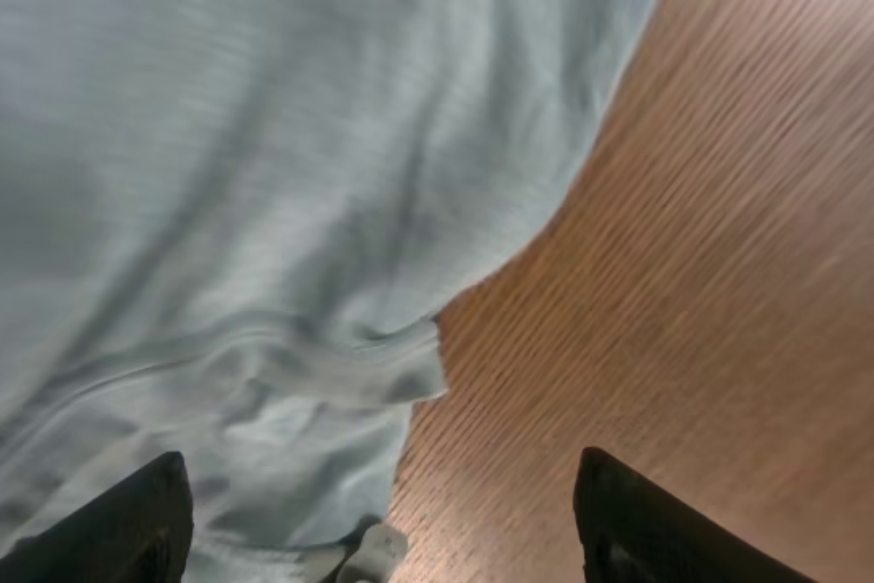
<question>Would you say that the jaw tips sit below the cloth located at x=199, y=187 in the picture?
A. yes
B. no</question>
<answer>A.</answer>
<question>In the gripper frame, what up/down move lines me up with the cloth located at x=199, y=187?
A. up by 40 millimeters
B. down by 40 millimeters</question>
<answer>A.</answer>
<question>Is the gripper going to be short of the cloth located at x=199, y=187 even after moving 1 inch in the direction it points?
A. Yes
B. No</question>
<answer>A.</answer>
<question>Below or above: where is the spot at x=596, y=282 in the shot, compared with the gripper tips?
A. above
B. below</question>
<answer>A.</answer>
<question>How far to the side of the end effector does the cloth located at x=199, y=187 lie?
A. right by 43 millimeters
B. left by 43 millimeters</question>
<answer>B.</answer>
